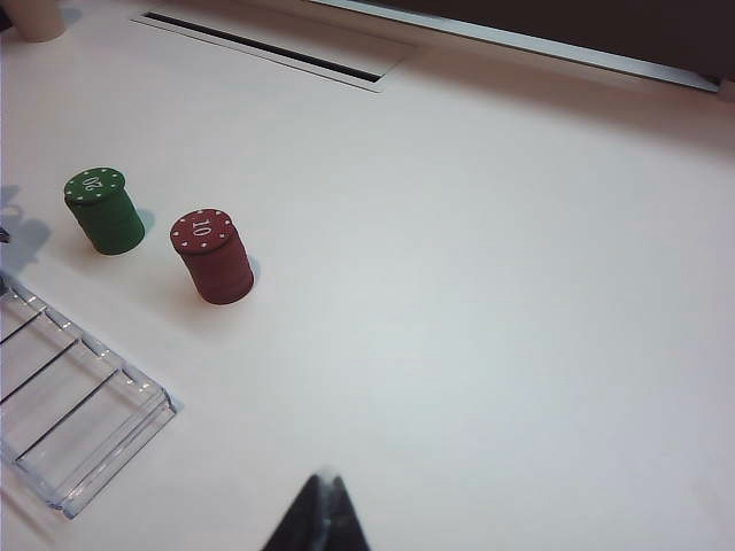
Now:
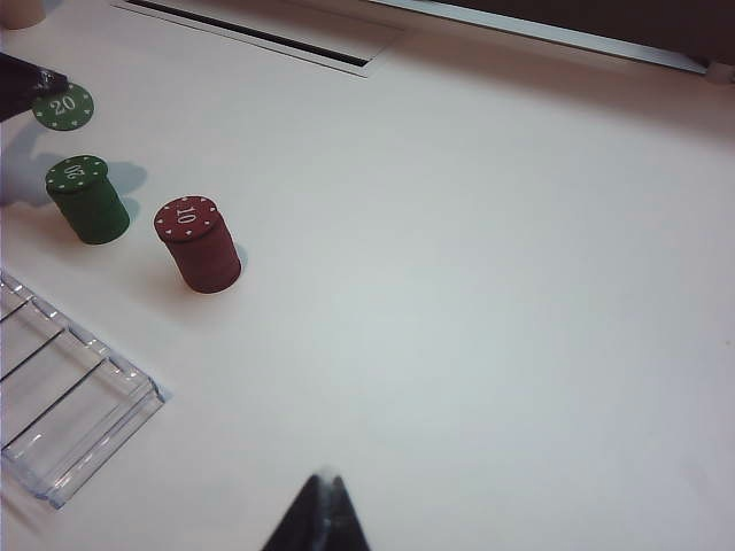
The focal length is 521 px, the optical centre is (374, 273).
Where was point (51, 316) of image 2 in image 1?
[63, 327]
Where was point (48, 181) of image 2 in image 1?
[67, 193]
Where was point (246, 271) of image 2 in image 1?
[259, 282]
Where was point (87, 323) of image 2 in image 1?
[100, 333]
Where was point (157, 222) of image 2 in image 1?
[173, 234]
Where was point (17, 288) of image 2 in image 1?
[31, 299]
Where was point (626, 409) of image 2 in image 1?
[639, 428]
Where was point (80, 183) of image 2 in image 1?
[99, 194]
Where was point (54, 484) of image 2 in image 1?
[68, 495]
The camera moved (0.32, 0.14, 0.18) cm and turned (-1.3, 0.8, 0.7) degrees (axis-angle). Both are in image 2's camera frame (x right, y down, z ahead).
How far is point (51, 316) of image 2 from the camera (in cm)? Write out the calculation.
Same point in image 1: (63, 327)
Lens distortion: small
Without the rotation = (63, 327) rotated by (1.3, -0.8, -0.7) degrees = (54, 319)
Parallax in x = 54 - 51 = 3 px, too small to triangulate
Depth ≈ 35.0 cm
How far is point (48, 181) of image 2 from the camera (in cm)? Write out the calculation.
Same point in image 1: (67, 193)
Lens distortion: small
Without the rotation = (67, 193) rotated by (1.3, -0.8, -0.7) degrees = (55, 184)
Parallax in x = 55 - 48 = 7 px, too small to triangulate
Depth ≈ 35.9 cm
